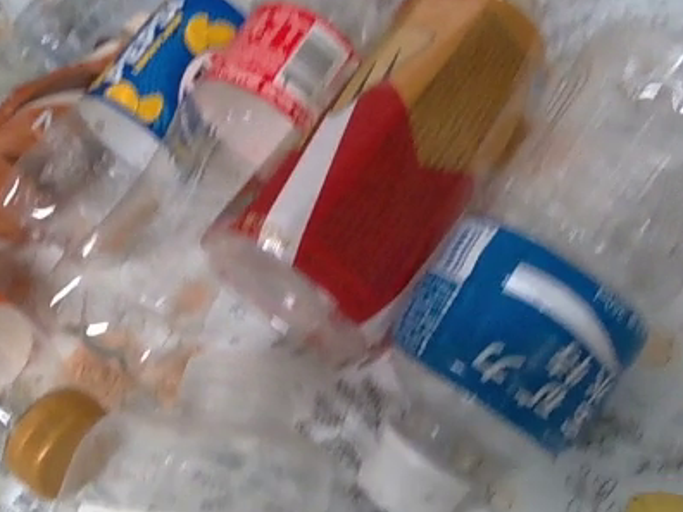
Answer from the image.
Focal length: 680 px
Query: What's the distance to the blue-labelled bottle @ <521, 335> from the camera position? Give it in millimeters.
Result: Approximately 184 millimeters.
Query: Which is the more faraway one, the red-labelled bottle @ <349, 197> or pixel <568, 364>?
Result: The red-labelled bottle @ <349, 197>.
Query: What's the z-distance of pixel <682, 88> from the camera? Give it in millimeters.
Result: Approximately 200 millimeters.
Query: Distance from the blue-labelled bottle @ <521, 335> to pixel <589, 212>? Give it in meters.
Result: Approximately 0.041 meters.
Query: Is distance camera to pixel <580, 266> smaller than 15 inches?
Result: Yes.
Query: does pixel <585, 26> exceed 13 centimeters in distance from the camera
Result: Yes.
